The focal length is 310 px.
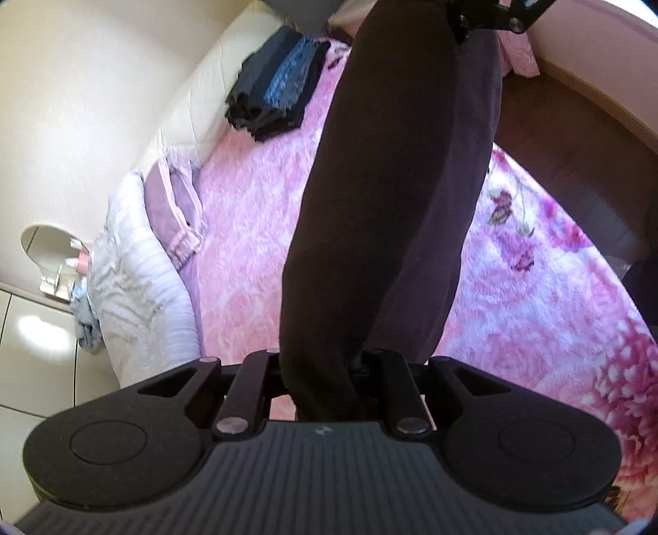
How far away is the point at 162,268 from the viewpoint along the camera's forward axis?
2.841ft

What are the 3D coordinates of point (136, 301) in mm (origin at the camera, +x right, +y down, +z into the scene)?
(-638, 105, 883)

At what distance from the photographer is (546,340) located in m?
0.314

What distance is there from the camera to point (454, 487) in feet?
0.135

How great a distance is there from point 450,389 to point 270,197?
2.451 feet

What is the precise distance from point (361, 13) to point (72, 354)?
244.1 centimetres

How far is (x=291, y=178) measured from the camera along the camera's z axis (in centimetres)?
72.2

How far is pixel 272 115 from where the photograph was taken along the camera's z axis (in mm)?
770

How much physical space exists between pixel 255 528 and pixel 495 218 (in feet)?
1.526

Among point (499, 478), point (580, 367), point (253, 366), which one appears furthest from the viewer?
point (580, 367)

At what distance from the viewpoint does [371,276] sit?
0.088 meters

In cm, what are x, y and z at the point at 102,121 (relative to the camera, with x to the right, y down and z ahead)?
(-102.7, -67.9, 99.9)

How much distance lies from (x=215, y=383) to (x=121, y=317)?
3.711 feet

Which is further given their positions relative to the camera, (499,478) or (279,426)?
(279,426)

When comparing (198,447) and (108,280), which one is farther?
(108,280)

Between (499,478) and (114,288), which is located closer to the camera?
(499,478)

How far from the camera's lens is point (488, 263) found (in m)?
0.395

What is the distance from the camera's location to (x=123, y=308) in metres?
0.934

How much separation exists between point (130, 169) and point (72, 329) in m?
1.244

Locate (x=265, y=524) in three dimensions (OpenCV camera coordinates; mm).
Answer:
(-9, 39, 34)

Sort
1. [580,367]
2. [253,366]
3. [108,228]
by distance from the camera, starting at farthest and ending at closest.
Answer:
[108,228]
[580,367]
[253,366]

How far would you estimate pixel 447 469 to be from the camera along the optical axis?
4.6 centimetres

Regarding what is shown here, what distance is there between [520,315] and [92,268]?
1438 mm
